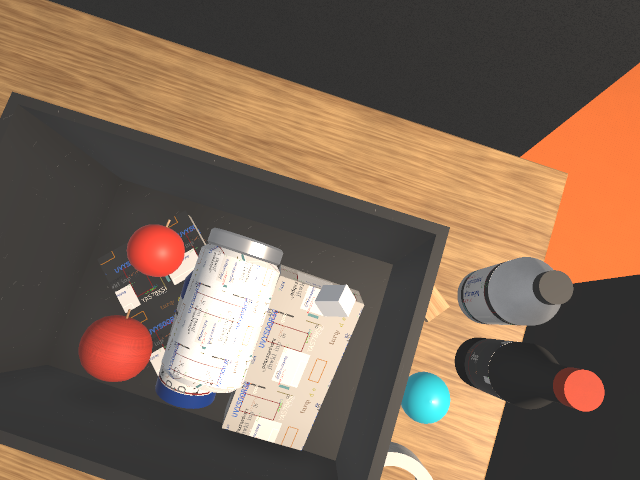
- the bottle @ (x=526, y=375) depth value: 41.4 centimeters
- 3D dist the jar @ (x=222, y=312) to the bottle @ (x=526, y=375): 26.6 centimeters
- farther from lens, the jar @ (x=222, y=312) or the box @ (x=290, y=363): The box
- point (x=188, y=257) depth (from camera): 56.9 centimeters
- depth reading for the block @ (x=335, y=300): 44.8 centimeters
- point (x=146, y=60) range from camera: 64.3 centimeters
